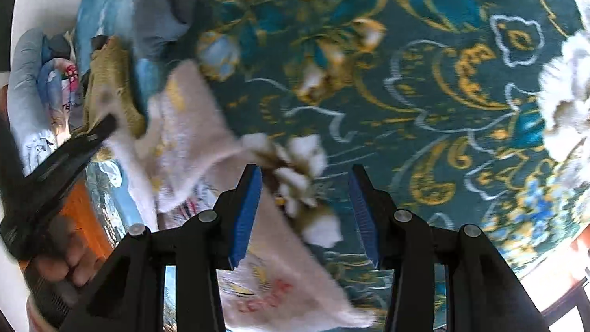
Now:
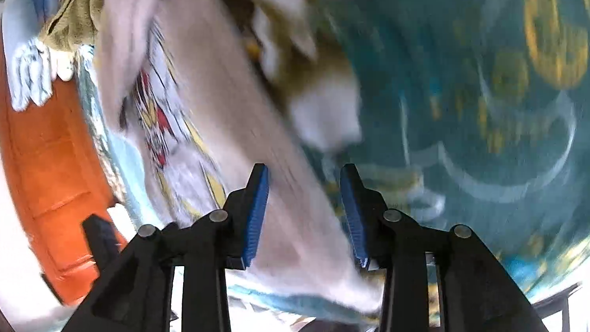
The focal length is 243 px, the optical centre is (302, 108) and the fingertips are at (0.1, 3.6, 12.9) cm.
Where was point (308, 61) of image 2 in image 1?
[312, 207]
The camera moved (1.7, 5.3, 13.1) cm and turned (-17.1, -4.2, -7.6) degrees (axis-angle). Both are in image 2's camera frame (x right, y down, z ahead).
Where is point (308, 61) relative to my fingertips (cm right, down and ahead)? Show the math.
Same point in image 1: (312, 207)
Lens distortion: too large to triangulate
Estimated depth ~ 12.0 cm
Right of the camera = (x - centre x) * depth / focal length = (308 - 302) * 12.0 / 243 = 0.3 cm
Down from the camera = (y - centre y) * depth / focal length = (61 - 108) * 12.0 / 243 = -2.3 cm
Offset = (right, down, depth) - fingertips = (0.3, -2.3, 12.0) - (0.1, 3.6, 12.9) = (0.2, -5.9, -0.9) cm
Would closing now pinch that exact spot? no
